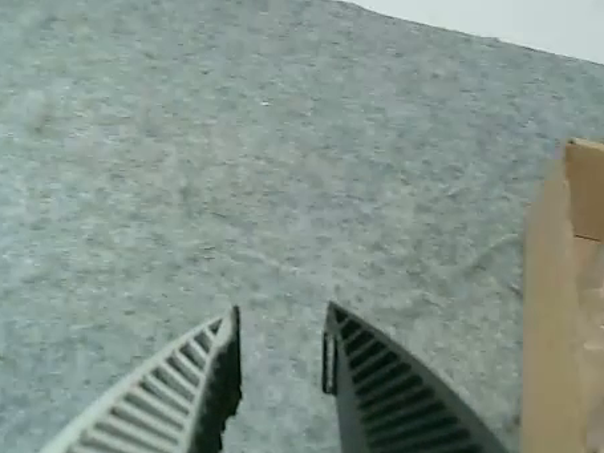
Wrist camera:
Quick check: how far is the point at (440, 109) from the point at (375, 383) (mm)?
223 mm
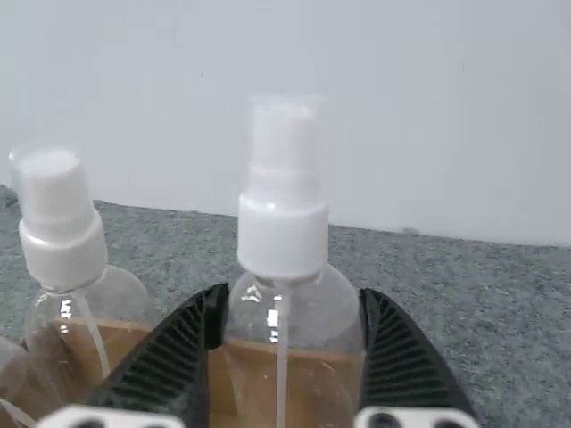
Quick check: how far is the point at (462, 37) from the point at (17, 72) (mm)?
356 mm
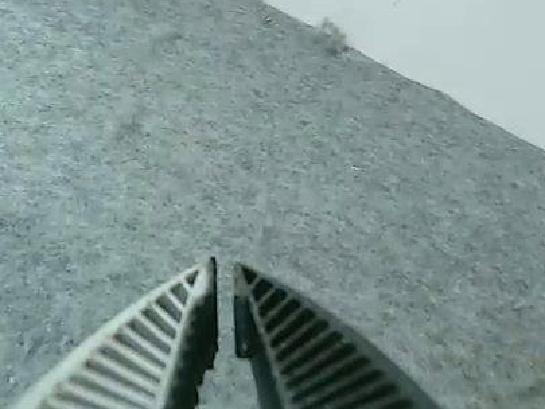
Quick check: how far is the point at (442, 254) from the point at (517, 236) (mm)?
53 mm
